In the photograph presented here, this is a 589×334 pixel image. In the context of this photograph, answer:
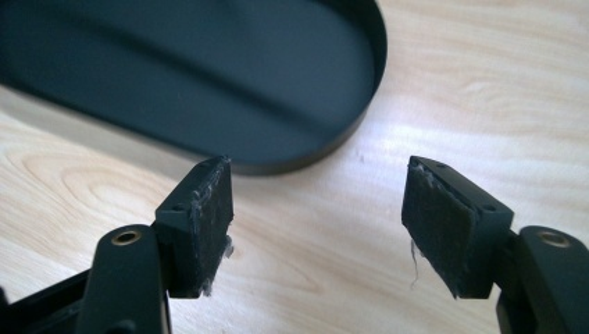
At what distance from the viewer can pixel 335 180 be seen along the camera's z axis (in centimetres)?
18.3

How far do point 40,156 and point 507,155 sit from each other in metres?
0.295

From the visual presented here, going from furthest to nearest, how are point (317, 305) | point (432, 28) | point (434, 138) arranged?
point (432, 28)
point (434, 138)
point (317, 305)

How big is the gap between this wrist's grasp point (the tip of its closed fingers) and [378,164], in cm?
8.4

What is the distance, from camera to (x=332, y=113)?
194mm

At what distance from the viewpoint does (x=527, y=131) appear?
0.187 metres

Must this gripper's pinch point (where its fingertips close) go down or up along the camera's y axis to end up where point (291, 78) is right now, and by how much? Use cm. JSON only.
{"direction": "up", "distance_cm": 6.5}

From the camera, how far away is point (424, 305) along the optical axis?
16.2 centimetres

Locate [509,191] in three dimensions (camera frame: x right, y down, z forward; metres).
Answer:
(0.127, 0.015, 0.177)

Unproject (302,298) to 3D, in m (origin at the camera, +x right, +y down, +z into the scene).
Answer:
(0.004, 0.072, 0.165)

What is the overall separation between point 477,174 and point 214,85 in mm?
175

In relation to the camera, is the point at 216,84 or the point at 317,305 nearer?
the point at 317,305

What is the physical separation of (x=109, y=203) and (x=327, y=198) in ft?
0.437

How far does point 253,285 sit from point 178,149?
9.5cm

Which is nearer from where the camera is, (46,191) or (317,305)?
(317,305)

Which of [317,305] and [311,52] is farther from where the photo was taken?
[311,52]

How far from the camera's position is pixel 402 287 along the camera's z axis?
0.541 feet

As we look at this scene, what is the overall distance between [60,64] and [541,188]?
0.325 metres

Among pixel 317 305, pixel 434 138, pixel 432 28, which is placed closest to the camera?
pixel 317 305

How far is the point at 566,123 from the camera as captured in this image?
188 millimetres

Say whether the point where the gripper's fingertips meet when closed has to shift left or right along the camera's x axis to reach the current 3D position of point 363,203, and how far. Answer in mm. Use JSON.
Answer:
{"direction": "right", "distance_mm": 32}

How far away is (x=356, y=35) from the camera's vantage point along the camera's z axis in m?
0.208

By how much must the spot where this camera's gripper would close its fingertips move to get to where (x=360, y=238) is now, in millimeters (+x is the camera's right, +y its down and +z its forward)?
(29, 35, 60)

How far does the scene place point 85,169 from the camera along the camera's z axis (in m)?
0.191

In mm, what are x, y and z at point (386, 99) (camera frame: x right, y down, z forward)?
(60, -44, 196)

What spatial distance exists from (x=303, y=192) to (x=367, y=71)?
3.61 inches

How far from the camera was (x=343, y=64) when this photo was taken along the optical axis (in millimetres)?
202
